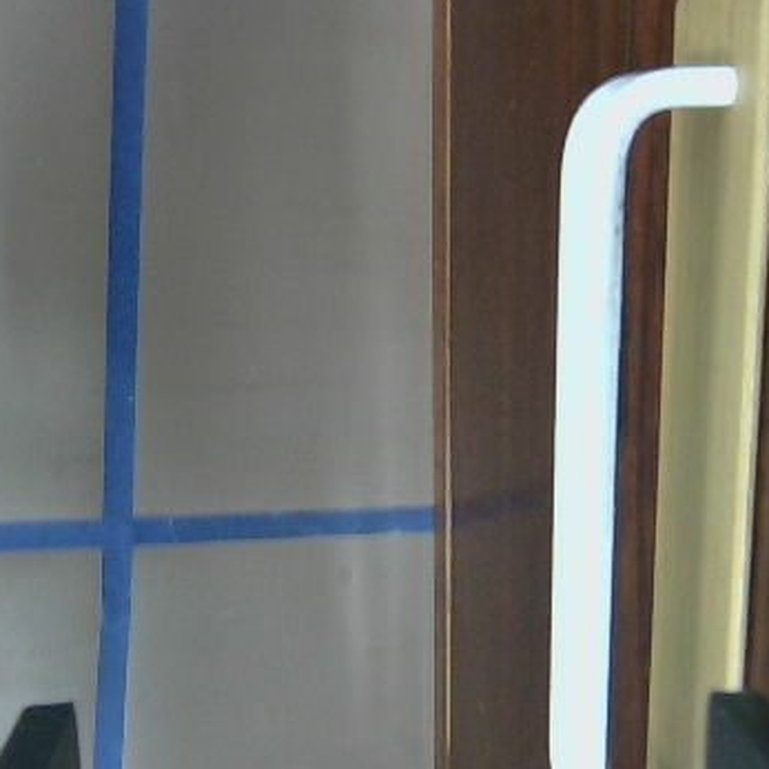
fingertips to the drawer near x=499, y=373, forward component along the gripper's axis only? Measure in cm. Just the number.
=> 16.3
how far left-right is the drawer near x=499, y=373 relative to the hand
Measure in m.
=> right by 0.046
